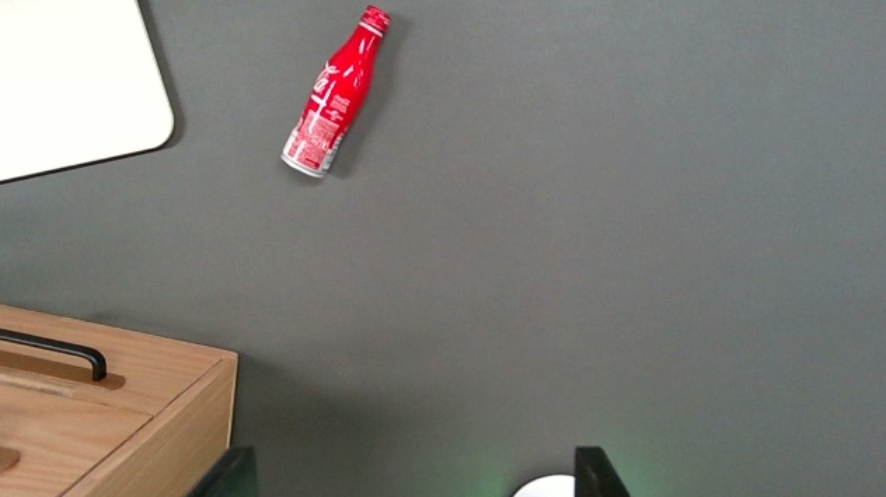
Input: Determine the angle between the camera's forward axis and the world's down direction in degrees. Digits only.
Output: 12
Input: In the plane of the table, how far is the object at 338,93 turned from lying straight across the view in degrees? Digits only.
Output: 61
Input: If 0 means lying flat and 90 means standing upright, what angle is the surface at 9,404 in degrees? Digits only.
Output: 87
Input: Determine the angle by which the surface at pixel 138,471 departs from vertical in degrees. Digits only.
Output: 2
